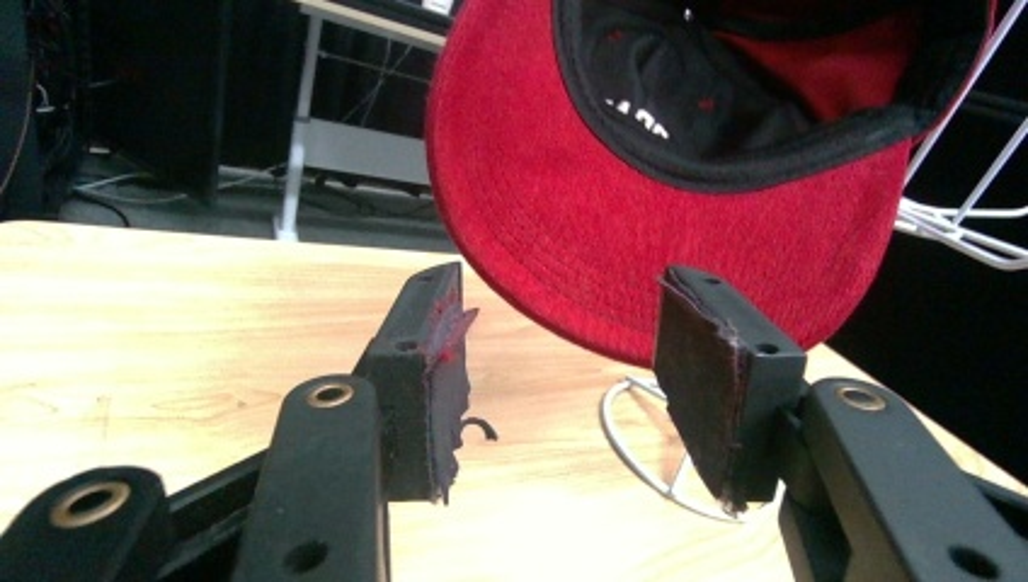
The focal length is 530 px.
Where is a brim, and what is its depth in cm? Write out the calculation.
Location: (568, 229)
Edges: (428, 119), (864, 290)
Apparent size = sqrt((864 - 428)^2 + (290 - 119)^2) = 468 px
Physical size: about 16.6 cm
Depth = focal length * physical size / apparent size = 530 * 16.6 / 468 = 18.8 cm
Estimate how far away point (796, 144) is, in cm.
20.8
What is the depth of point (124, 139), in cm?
160.9
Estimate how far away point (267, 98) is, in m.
1.849
